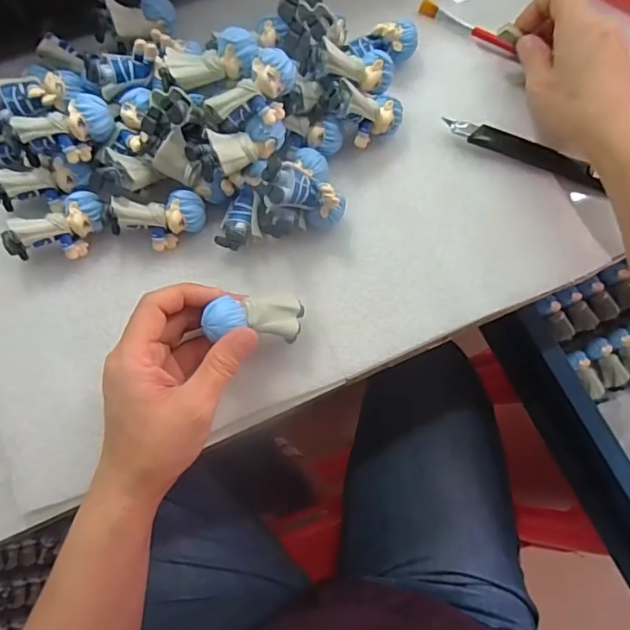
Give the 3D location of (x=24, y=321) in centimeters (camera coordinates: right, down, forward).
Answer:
(-18.6, 0.4, 33.3)

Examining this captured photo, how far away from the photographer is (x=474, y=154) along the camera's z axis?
0.374 meters

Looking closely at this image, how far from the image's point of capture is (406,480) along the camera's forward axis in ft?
1.694

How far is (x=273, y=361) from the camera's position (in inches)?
13.28

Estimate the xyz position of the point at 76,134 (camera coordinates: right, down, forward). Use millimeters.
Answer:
(-146, -111, 318)

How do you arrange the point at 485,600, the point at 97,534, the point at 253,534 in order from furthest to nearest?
the point at 253,534
the point at 485,600
the point at 97,534

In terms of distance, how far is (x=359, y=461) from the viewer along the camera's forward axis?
59.4 centimetres

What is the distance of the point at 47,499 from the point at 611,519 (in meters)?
0.528

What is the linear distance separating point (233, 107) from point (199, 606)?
431 millimetres

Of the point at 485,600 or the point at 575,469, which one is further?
the point at 575,469

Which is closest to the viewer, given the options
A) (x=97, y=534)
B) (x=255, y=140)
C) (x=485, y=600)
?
(x=97, y=534)

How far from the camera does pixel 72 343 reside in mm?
331

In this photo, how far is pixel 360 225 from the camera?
36.0 centimetres

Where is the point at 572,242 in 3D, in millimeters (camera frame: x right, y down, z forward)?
(178, -50, 361)

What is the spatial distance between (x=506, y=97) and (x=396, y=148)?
0.304 feet

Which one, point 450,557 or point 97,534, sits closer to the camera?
point 97,534

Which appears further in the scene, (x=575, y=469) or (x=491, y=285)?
(x=575, y=469)

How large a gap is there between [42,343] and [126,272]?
0.068 metres

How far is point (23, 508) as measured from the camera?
307 mm

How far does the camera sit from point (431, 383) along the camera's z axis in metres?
0.610

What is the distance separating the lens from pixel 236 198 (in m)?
0.341

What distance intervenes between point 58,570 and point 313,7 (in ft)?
1.214

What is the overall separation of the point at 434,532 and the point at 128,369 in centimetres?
35.2
